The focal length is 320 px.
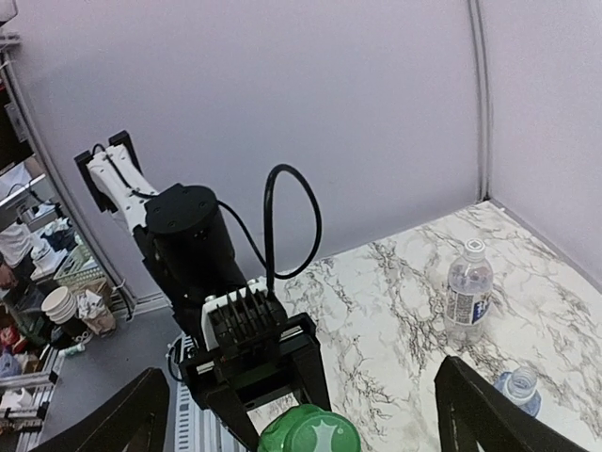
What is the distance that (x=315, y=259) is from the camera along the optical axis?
81.9cm

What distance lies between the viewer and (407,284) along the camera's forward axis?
62.3cm

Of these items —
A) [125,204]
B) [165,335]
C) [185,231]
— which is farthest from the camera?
[165,335]

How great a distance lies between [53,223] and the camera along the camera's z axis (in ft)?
3.311

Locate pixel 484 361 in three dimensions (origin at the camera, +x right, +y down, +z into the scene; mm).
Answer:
(310, 222, 429)

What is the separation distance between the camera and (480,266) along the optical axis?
0.392 metres

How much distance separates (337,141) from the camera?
0.693m

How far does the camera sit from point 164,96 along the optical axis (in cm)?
57.6

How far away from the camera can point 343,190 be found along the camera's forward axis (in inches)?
29.65

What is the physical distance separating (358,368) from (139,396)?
0.484m

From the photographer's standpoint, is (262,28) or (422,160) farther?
(422,160)

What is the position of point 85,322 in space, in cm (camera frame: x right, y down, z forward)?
(-50.7, 24.2, 65.7)

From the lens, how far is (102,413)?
0.061 metres

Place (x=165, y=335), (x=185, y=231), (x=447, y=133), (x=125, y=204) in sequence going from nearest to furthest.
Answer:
(x=185, y=231) < (x=125, y=204) < (x=165, y=335) < (x=447, y=133)

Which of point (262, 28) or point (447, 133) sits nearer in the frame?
point (262, 28)

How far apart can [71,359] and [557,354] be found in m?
1.046

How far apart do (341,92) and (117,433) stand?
0.682 m

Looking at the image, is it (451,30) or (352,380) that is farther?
(451,30)

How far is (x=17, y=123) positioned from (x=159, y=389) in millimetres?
889

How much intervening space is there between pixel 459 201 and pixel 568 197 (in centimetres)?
35.0

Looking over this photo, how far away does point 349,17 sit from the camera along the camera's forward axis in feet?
1.853

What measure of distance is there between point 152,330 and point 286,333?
0.594m

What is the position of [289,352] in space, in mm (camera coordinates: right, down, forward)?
(-2, 85, 202)
